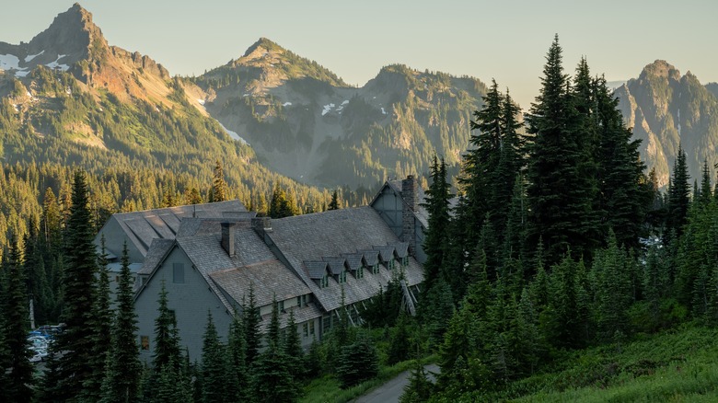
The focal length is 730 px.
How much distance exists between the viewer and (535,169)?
131ft

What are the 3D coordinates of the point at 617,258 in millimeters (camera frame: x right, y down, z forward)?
(11108, 2436, 31469)

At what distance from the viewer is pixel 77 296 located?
139 ft

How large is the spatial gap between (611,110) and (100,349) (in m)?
36.8

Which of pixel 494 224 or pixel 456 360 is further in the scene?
pixel 494 224

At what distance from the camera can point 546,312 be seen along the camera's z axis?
27.9m

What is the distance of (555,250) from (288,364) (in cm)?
1536

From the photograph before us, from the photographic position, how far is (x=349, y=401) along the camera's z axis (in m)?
32.2

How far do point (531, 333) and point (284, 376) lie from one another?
1254 cm

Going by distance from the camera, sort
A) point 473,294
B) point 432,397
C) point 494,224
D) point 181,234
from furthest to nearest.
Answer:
point 181,234
point 494,224
point 473,294
point 432,397

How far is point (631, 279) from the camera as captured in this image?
31328 mm

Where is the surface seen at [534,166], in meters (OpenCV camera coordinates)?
(9.53, -1.88, 39.75)

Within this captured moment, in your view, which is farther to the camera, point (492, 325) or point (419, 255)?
point (419, 255)

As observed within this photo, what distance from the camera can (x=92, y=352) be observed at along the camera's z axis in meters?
41.7

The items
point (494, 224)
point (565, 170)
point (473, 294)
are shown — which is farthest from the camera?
point (494, 224)

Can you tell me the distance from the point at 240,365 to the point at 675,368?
22.8 metres

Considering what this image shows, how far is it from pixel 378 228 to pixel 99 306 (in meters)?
41.4

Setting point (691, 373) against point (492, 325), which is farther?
point (492, 325)

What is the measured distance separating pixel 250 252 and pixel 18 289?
18.4 meters

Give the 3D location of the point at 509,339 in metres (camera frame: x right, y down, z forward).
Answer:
(5.20, 4.76, 25.30)

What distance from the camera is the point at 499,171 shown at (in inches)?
1875

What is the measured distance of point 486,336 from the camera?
2595cm

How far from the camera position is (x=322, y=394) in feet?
114
